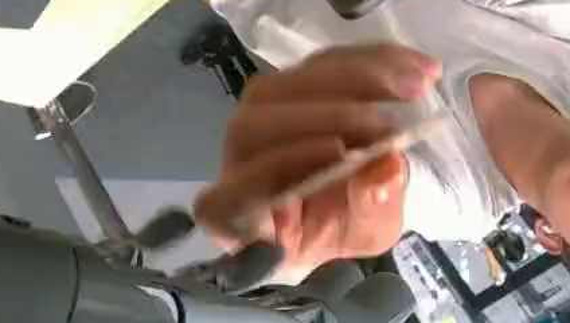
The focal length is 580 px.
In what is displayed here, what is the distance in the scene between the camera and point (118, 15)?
0.542 meters

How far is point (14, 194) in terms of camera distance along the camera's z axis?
4.666ft

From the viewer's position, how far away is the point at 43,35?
0.500 metres

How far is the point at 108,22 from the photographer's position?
1.767ft

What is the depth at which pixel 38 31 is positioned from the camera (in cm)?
49.1
